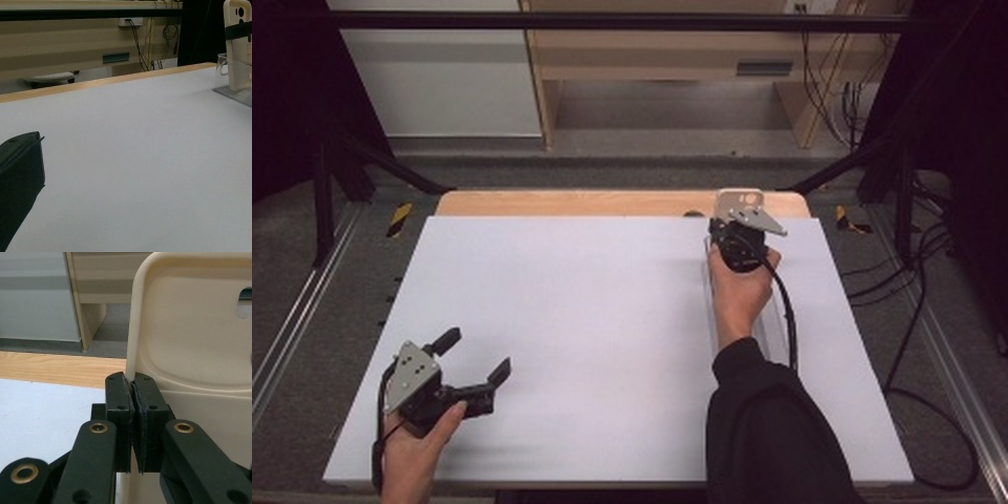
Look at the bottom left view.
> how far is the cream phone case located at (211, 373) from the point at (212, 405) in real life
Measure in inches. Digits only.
0.7
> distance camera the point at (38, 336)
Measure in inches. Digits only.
59.6
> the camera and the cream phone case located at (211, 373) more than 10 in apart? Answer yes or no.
no
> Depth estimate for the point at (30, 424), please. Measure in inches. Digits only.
9.4
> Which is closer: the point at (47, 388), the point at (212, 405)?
point at (212, 405)
